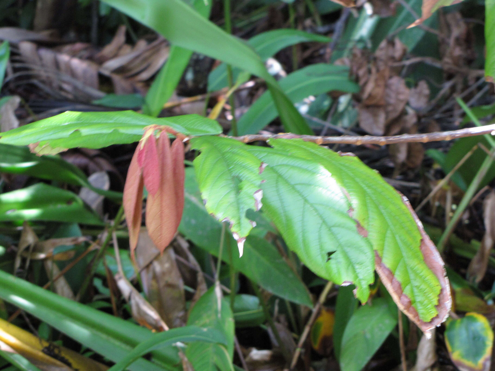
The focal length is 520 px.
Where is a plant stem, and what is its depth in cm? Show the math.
Location: (100, 252)
Edges: (77, 299), (123, 205)
Span in pixels = √((123 - 77)² + (299 - 205)²) = 105 px
Physical span ≈ 8.5 cm
Distance = focal length × physical span / span in pixels = 520 × 8.5 / 105 = 42.1 cm
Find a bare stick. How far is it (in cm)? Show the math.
Location: (445, 178)
Edges: (415, 211), (477, 144)
Span in pixels = √((477 - 415)² + (211 - 144)²) = 91 px
Physical span ≈ 7.3 cm
Distance = focal length × physical span / span in pixels = 520 × 7.3 / 91 = 41.7 cm
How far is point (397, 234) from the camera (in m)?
0.215
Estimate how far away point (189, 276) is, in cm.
45.4
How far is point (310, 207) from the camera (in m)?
0.208
